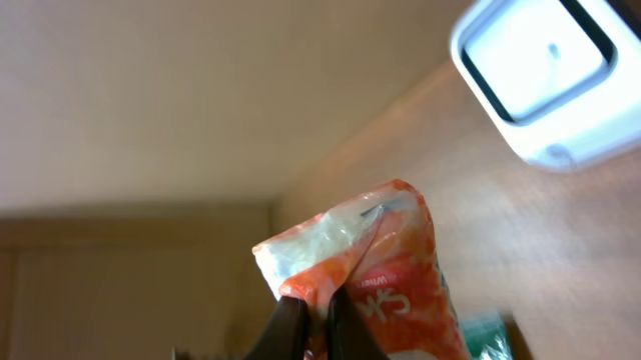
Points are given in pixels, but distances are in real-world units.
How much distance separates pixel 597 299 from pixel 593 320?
0.017 metres

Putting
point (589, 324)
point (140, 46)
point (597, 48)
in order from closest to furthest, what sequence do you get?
point (597, 48) < point (589, 324) < point (140, 46)

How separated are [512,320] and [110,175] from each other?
2.220 ft

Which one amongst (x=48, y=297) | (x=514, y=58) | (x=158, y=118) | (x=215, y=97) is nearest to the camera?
(x=514, y=58)

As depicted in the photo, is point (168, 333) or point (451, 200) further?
point (168, 333)

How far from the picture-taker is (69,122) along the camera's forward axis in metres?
0.414

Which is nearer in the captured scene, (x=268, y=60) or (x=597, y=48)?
(x=597, y=48)

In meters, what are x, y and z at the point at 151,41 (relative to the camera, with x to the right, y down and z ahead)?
(-0.152, -0.126, 0.296)

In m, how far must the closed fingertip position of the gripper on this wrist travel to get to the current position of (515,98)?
0.214

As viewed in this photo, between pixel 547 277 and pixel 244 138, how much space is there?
432 mm

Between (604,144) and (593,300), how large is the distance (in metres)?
0.118

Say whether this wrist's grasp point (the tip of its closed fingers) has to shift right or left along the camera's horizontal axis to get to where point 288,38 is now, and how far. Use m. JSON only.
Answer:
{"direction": "left", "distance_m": 0.027}

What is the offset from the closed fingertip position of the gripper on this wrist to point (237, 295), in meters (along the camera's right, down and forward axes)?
(-0.229, 0.301, 0.837)

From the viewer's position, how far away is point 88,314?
79.1 cm

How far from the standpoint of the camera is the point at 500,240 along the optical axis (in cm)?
31.2

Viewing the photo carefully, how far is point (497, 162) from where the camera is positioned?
31.6 cm

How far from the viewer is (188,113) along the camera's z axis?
1.411 feet

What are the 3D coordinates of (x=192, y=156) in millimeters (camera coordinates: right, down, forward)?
(-221, -40, 575)

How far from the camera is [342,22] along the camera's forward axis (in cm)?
30.0

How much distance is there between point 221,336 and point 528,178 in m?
0.872

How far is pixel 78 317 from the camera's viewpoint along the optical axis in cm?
78.2

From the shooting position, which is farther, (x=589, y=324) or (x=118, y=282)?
(x=118, y=282)

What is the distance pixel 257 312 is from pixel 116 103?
73.6 centimetres

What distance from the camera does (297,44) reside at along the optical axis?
0.323m

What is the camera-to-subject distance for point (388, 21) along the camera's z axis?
0.305 m

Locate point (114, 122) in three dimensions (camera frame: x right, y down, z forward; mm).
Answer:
(-271, -75, 431)

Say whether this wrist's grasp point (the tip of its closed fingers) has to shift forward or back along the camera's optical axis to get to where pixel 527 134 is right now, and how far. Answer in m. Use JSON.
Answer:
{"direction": "forward", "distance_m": 0.133}
